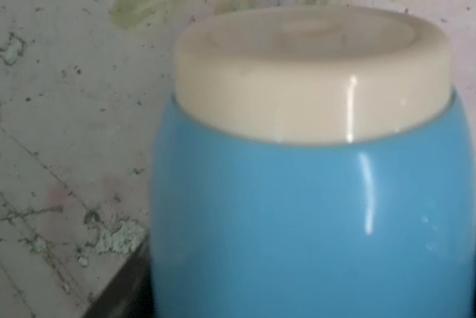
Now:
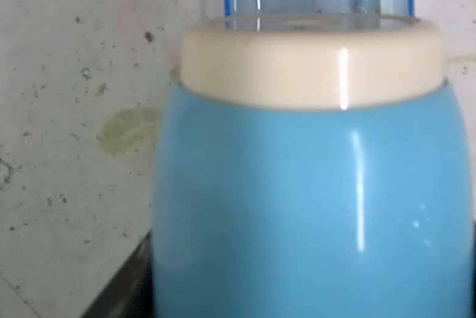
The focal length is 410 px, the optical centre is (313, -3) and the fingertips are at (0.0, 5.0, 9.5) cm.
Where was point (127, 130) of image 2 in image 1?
[138, 5]
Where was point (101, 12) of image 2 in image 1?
out of view
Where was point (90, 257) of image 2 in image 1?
[106, 124]
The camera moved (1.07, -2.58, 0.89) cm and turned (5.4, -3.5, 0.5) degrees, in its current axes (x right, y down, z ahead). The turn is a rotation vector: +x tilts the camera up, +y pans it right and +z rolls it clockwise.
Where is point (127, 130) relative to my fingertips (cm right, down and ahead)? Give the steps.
Same point in image 1: (138, 5)
Lens distortion: small, but non-square pixels can throw off triangulation
Depth by eye ≈ 14.2 cm
Right of the camera ≈ -6.5 cm
Down from the camera ≈ 4.3 cm
Offset = (right, down, depth) − fingertips = (-6.5, 4.3, 14.2) − (0.0, 5.0, 9.5) = (-6.5, -0.7, 4.7) cm
Between the fingers? no
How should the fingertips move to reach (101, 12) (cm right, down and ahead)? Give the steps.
Same point in image 1: out of view, so can't triangulate
Depth by eye ≈ 14.2 cm
Right of the camera = (x − centre x) × depth / focal length = (101 − 313) × 14.2 / 410 = -7.3 cm
Down from the camera = (y − centre y) × depth / focal length = (12 − (-3)) × 14.2 / 410 = 0.5 cm
Offset = (right, down, depth) − fingertips = (-7.3, 0.5, 14.2) − (0.0, 5.0, 9.5) = (-7.3, -4.5, 4.7) cm
Between the fingers? no
